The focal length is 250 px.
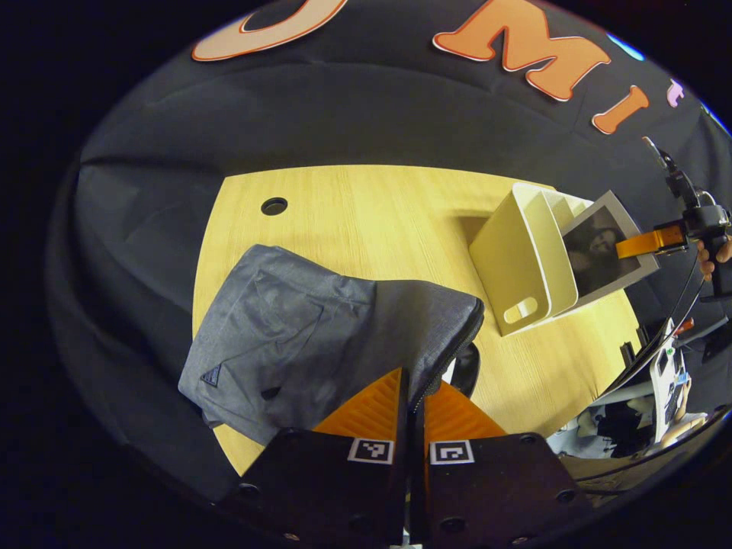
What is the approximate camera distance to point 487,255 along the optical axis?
17.15 inches

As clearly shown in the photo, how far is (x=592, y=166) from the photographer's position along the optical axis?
526 millimetres

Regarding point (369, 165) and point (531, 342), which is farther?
point (369, 165)

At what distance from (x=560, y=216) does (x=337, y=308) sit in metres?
0.506

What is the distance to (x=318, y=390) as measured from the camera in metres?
0.294

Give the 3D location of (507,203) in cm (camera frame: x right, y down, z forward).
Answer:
(24.5, -14.6, 36.3)

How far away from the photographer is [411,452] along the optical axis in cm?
6.6

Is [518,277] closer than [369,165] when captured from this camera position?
Yes

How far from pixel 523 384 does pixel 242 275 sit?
1.810 ft

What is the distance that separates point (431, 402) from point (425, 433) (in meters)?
0.025

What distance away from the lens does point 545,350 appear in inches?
15.36

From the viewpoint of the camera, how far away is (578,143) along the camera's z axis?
0.429 m

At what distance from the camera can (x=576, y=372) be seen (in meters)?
0.363

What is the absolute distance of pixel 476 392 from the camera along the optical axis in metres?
0.343

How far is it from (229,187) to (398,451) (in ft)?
2.179

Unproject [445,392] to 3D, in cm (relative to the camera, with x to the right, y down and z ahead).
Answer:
(3.8, 6.9, 10.6)

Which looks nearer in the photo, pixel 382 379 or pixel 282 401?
pixel 382 379

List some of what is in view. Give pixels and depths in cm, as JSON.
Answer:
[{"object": "book", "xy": [603, 243], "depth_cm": 26.0}]
